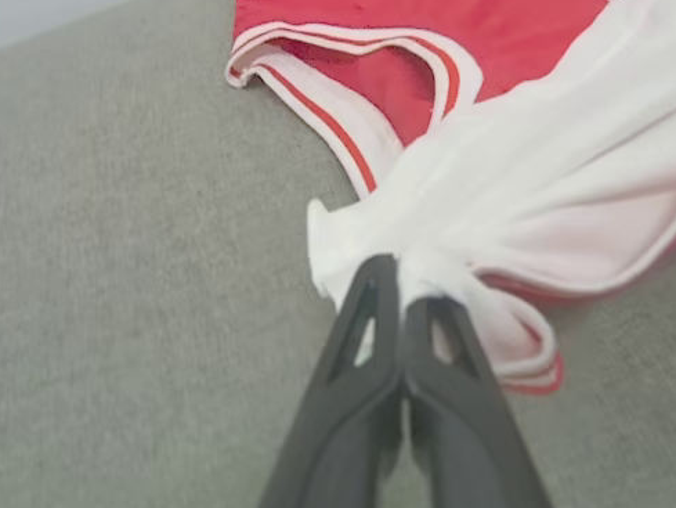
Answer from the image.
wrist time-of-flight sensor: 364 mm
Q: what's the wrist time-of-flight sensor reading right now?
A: 364 mm
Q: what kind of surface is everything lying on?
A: it's a plain grey surface with a woven fabric look.
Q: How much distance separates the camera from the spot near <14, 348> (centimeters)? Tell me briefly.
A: The spot near <14, 348> sits about 25.6 centimeters away.
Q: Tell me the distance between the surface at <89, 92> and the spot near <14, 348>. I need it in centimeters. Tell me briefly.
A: The distance is about 14.1 centimeters.
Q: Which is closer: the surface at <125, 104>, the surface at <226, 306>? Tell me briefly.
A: Looks like the surface at <226, 306>.
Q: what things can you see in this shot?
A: a red and white garment with striped trim, a dark two-fingered gripper and a grey fabric surface.
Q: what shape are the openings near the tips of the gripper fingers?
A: narrow and roughly triangular
